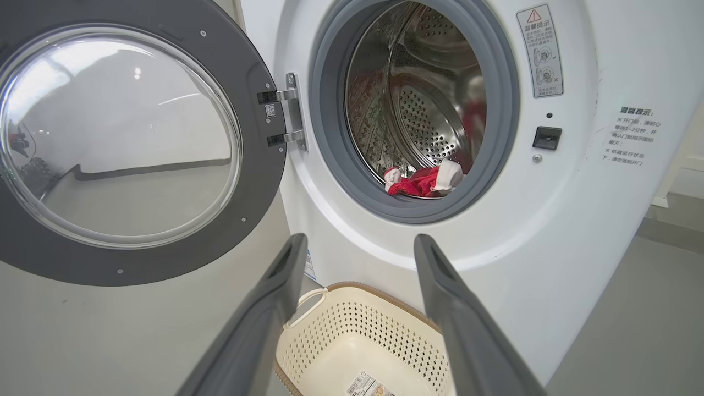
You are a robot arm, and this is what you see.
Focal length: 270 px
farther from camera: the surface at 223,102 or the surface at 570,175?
surface at 223,102

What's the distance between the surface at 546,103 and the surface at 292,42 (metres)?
0.391

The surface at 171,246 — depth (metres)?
0.445

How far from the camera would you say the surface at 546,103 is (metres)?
0.259

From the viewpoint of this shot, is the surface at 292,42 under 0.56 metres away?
yes

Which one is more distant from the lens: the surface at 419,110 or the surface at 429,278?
surface at 419,110

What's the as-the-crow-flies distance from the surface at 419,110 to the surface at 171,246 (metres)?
0.666

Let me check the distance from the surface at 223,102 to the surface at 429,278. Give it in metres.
0.447

